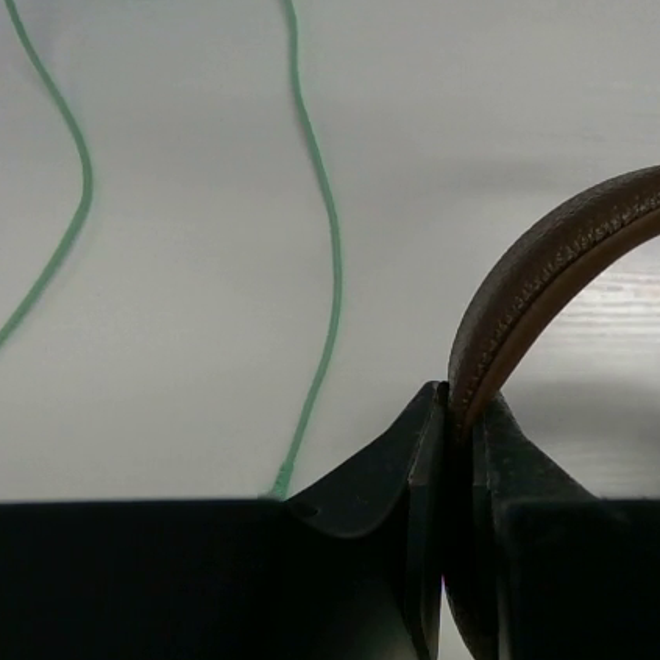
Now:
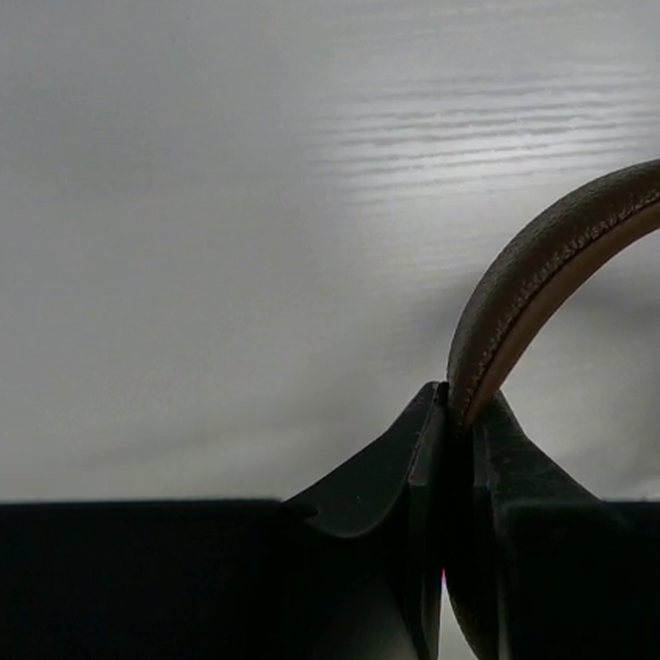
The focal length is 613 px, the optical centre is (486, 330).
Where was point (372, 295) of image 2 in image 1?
hidden
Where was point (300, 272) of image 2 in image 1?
hidden
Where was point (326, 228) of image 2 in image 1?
hidden
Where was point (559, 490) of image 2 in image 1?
on the gripper
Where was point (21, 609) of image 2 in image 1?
on the gripper
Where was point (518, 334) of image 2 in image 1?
on the gripper
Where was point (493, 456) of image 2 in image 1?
on the gripper
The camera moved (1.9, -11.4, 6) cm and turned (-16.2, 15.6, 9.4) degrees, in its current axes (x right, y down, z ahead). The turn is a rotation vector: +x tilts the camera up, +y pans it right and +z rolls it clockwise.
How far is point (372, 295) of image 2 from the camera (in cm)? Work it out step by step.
Same point in image 1: hidden, so can't triangulate
Estimated depth ≈ 20.7 cm
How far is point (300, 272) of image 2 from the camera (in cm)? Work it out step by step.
Same point in image 1: hidden, so can't triangulate
Estimated depth ≈ 20.1 cm
